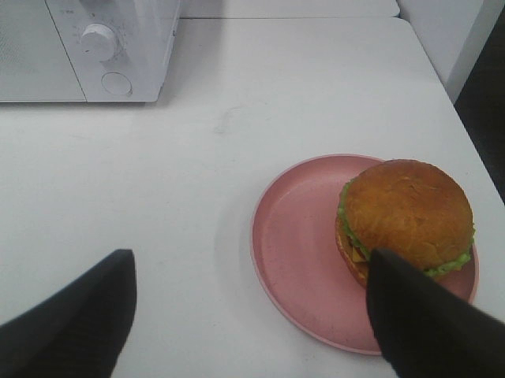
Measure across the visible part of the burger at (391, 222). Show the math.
Physical size ≈ 10.8 cm
Opposite edges: (336, 225), (472, 218)
Size in the image = √((472 - 336)² + (225 - 218)²) = 136 px
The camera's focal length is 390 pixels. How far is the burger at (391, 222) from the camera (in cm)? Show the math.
Depth = focal length · physical size / size in the image = 390 · 10.8 / 136 = 31.0 cm
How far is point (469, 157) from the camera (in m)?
0.469
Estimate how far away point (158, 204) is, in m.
0.430
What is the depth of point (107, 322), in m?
0.094
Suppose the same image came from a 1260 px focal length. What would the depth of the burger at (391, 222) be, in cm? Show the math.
Depth = focal length · physical size / size in the image = 1260 · 10.8 / 136 = 100.1 cm
